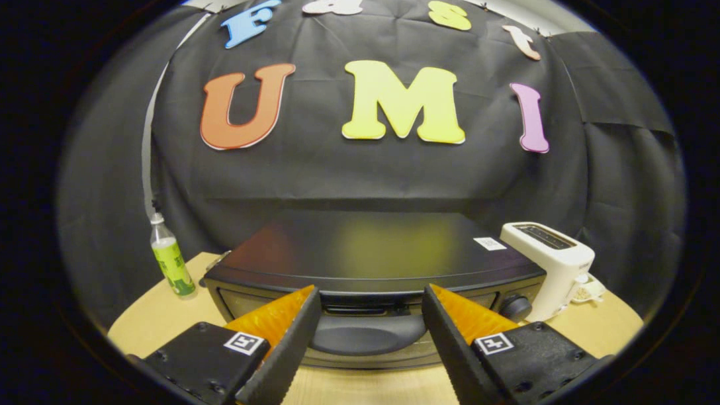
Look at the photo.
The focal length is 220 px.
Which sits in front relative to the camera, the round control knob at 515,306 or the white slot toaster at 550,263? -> The round control knob.
